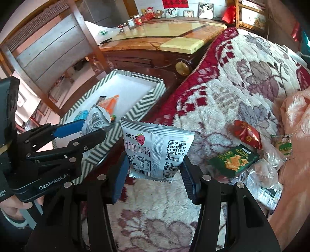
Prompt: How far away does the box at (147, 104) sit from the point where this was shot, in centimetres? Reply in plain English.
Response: The camera sees the box at (147, 104) at a depth of 26.6 cm.

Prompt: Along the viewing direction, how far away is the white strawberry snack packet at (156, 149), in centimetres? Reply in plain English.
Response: The distance between the lens and the white strawberry snack packet at (156, 149) is 10.0 cm.

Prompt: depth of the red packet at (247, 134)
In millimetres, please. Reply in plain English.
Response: Measured from the camera, the red packet at (247, 134) is 170 mm away.

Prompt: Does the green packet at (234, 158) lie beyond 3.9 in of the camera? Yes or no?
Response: yes

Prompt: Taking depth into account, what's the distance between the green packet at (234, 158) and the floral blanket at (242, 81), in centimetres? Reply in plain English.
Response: The direct distance between the green packet at (234, 158) and the floral blanket at (242, 81) works out to 28.9 cm.

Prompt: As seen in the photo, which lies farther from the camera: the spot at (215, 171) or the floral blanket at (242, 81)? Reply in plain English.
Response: Given the spot at (215, 171) and the floral blanket at (242, 81), the farther one from the lens is the floral blanket at (242, 81).

